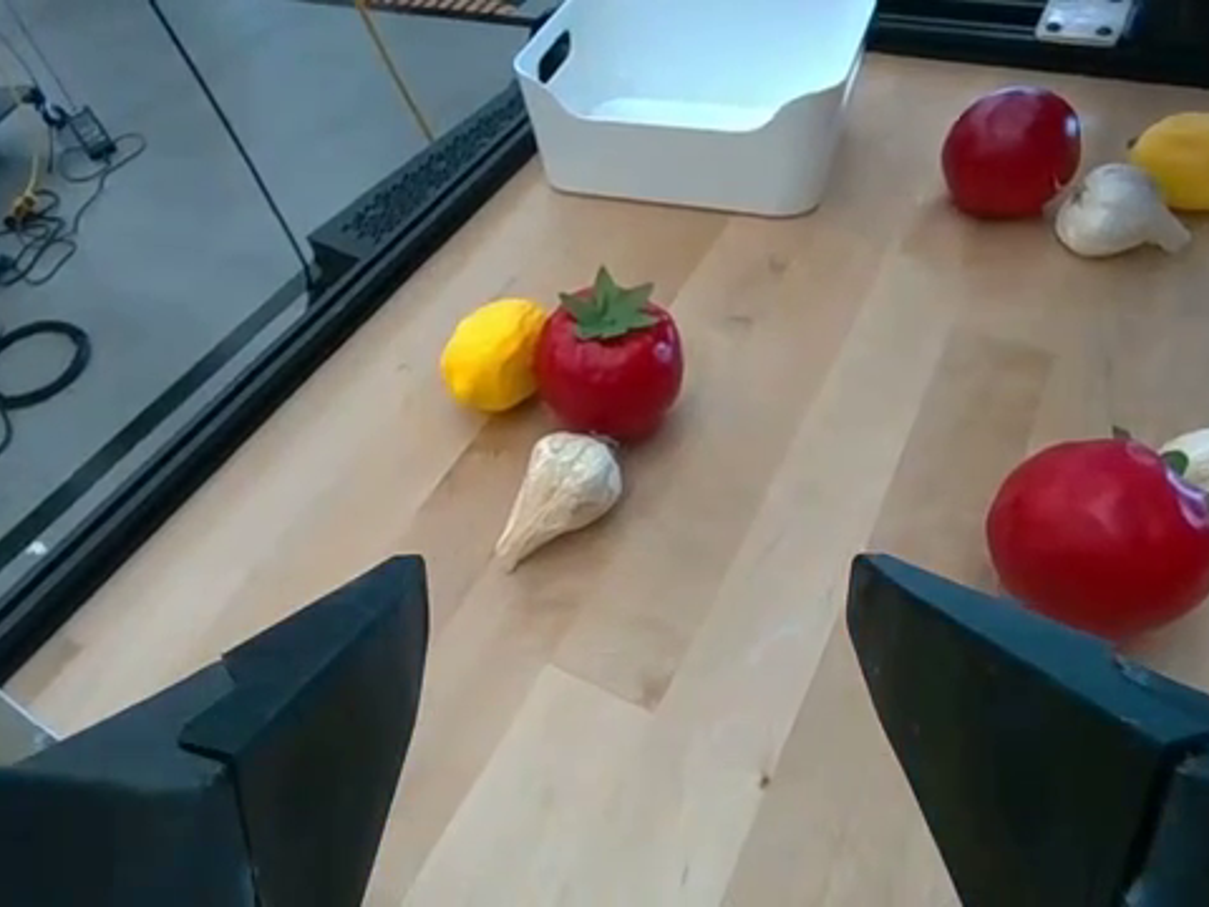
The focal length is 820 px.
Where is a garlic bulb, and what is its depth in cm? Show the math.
Location: (570, 490)
Endpoints: (529, 460), (569, 530)
Span in pixels = √((569 − 529)² + (530 − 460)²) = 81 px
Physical span ≈ 3.4 cm
Distance = focal length × physical span / span in pixels = 820 × 3.4 / 81 = 34.4 cm
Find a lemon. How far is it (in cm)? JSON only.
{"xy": [1207, 152], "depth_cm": 42.0}
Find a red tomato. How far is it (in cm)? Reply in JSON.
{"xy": [1101, 527], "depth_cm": 26.5}
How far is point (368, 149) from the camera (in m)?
2.30
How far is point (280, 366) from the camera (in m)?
0.44
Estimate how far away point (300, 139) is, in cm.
239.6
